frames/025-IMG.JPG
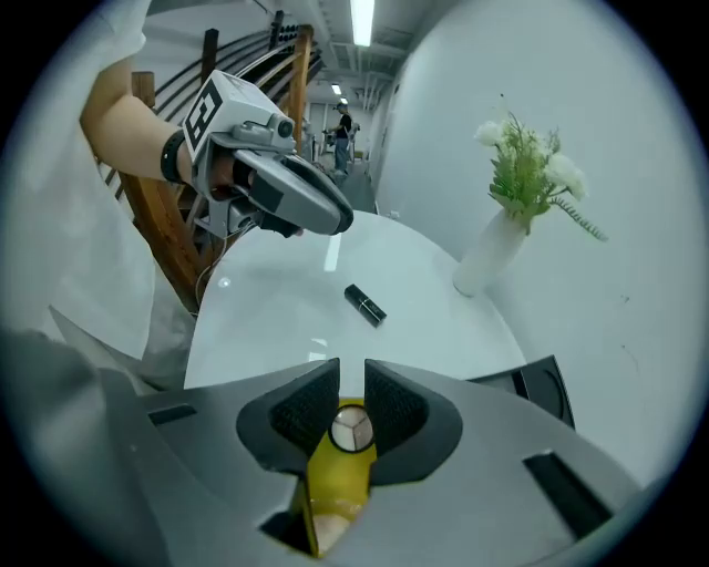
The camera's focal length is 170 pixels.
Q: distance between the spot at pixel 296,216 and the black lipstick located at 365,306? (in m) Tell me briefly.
Approximately 0.160 m.
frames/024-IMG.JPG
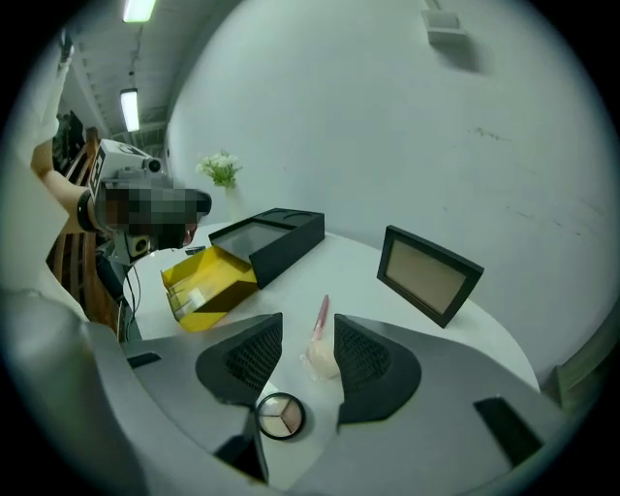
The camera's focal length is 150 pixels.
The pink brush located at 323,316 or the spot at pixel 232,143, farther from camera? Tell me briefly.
the spot at pixel 232,143
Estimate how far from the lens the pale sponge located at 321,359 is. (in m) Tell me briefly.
Depth: 0.156 m.
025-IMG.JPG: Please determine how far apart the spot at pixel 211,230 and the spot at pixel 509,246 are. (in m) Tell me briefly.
About 0.424 m apart.
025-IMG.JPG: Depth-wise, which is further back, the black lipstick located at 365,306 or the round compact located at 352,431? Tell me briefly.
The black lipstick, by depth.
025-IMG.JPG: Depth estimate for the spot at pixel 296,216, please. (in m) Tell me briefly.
About 0.121 m from the camera.
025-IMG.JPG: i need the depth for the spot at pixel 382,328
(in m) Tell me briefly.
Close to 0.240 m.
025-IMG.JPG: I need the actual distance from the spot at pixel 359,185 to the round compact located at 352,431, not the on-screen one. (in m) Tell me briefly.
approx 3.311 m
